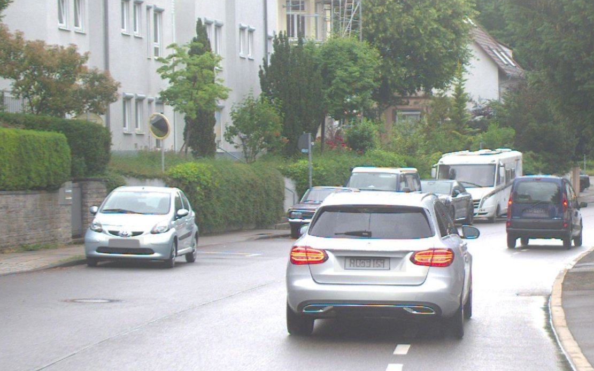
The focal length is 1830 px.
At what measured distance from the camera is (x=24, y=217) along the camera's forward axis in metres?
35.9

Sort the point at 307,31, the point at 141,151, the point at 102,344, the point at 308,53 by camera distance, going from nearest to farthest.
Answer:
1. the point at 102,344
2. the point at 141,151
3. the point at 308,53
4. the point at 307,31

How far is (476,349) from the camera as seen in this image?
668 inches

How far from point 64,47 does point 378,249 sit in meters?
27.1

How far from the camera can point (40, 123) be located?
41997mm

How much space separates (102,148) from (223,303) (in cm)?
1948

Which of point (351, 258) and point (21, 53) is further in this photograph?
point (21, 53)

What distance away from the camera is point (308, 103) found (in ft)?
205

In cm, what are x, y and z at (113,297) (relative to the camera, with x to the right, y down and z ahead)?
(-233, 142, 2330)

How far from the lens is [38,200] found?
121 ft

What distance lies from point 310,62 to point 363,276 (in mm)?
46104

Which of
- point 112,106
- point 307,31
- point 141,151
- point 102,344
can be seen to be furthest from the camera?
point 307,31

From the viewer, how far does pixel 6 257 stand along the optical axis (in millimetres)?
31908

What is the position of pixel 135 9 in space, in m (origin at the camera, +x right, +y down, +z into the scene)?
(-4.59, -4.95, 52.09)

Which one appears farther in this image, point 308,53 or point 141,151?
point 308,53

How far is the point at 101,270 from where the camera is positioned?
99.2 feet

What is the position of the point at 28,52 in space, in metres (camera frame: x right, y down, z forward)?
(-6.30, -3.10, 43.17)

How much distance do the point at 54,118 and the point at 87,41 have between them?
2.11 m

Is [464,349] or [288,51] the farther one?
[288,51]

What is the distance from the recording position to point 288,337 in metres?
17.7

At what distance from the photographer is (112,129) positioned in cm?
4185

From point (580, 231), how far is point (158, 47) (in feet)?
49.9

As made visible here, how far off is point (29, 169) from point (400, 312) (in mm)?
19879
